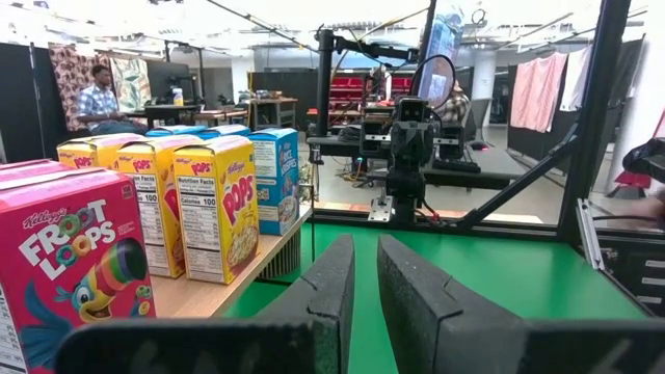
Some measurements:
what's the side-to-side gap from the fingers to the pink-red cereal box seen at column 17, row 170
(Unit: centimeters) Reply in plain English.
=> The horizontal offset in the image from the tool tip to the pink-red cereal box seen at column 17, row 170 is 19.8 centimeters to the left.
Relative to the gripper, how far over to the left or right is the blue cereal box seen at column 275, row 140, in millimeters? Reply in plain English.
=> With respect to the gripper tips, the lateral displacement of the blue cereal box seen at column 275, row 140 is 76 millimeters to the left.
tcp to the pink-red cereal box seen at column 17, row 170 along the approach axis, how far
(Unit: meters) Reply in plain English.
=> Projected onto the approach axis, the distance from the fingertips to the pink-red cereal box seen at column 17, row 170 comes to 0.091 meters.
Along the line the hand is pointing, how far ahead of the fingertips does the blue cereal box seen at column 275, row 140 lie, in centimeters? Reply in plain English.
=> The gripper's remaining advance to be level with the blue cereal box seen at column 275, row 140 is 26.4 centimeters.
